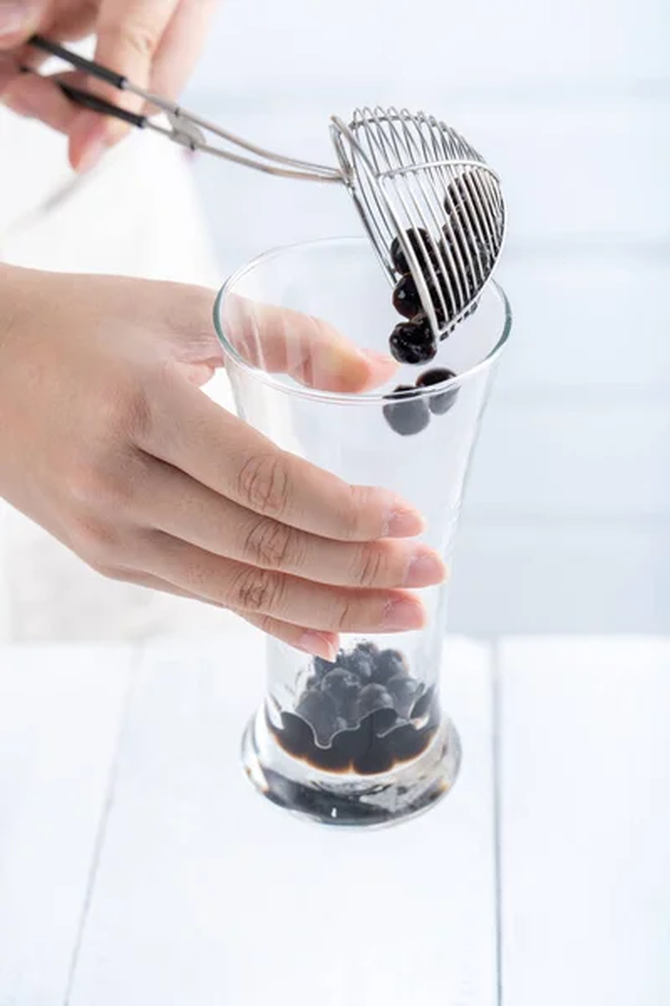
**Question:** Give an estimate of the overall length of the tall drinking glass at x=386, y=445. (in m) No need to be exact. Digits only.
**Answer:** 0.18

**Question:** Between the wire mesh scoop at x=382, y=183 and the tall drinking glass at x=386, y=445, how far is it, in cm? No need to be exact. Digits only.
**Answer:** 7

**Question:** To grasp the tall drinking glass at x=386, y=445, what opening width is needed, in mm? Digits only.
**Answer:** 71

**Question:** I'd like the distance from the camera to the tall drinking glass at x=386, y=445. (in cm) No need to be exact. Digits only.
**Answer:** 58

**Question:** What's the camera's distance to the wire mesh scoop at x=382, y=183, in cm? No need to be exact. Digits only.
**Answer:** 55

